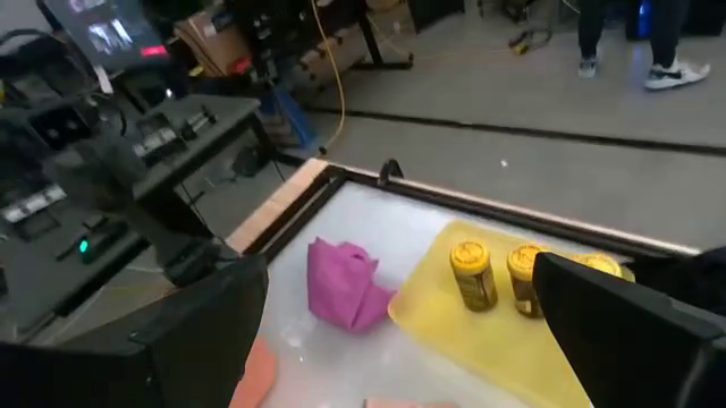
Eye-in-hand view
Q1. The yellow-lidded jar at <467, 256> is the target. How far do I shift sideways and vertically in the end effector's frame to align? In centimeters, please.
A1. 11.3 cm to the right, then 17.1 cm down

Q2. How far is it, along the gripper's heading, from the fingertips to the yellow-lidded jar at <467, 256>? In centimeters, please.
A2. approximately 31.9 cm

